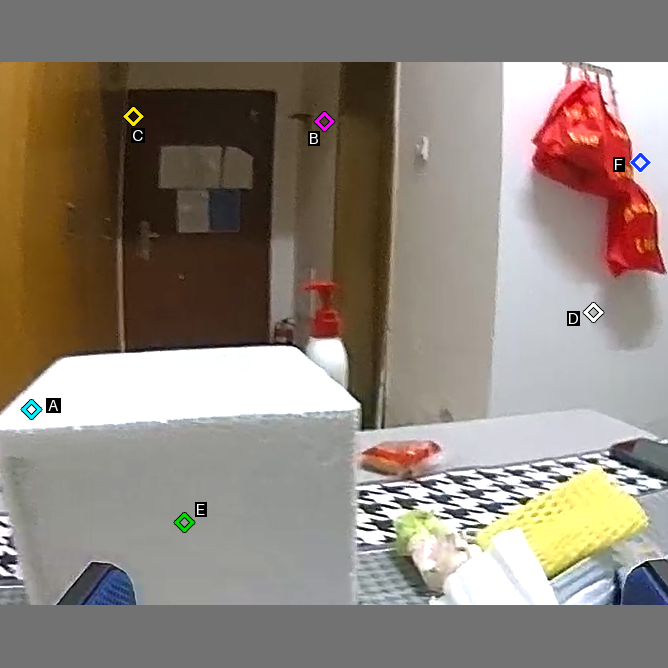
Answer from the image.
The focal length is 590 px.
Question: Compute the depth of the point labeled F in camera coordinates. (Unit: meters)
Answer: 1.67

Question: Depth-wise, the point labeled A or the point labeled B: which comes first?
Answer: point labeled A

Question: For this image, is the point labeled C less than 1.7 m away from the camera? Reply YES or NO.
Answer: NO

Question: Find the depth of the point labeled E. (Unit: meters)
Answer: 0.25

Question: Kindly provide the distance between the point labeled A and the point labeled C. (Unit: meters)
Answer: 3.96

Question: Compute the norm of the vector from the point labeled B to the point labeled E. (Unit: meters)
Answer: 3.35

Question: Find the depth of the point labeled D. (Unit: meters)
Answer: 1.70

